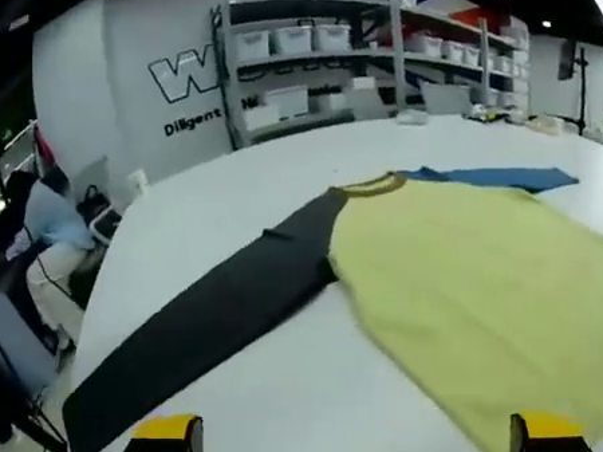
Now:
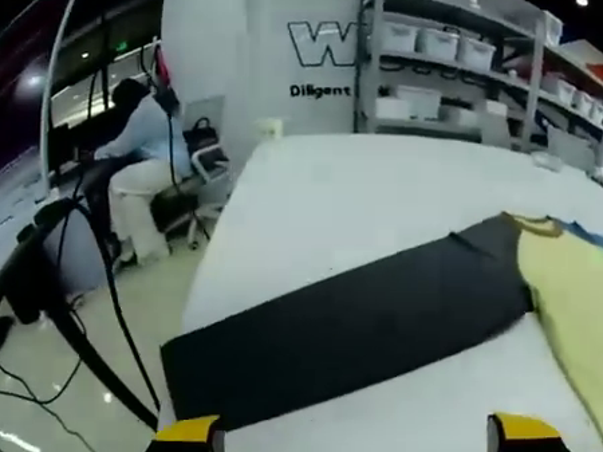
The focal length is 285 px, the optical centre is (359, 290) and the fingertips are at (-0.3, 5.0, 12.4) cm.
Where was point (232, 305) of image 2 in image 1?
[101, 353]
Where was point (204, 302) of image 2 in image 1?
[83, 357]
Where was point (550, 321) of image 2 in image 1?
[350, 285]
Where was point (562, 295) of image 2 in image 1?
[375, 252]
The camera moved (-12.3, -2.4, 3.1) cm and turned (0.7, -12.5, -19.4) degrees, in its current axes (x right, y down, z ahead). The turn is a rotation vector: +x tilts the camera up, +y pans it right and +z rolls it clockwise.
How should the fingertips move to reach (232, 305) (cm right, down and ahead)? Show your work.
Match in image 1: (101, 353)
Lens distortion: too large to triangulate
Depth by eye ~ 22.3 cm
Right of the camera ~ -10.7 cm
Down from the camera ~ 1.2 cm
From the fingertips = (right, down, depth) - fingertips = (-10.7, 1.2, 22.3) - (-0.3, 5.0, 12.4) = (-10.4, -3.8, 9.9) cm
Between the fingers? no
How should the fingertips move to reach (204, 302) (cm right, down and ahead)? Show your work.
Match in image 1: (83, 357)
Lens distortion: too large to triangulate
Depth by eye ~ 22.3 cm
Right of the camera ~ -13.6 cm
Down from the camera ~ 1.0 cm
From the fingertips = (right, down, depth) - fingertips = (-13.6, 1.0, 22.3) - (-0.3, 5.0, 12.4) = (-13.3, -4.0, 9.9) cm
Between the fingers? no
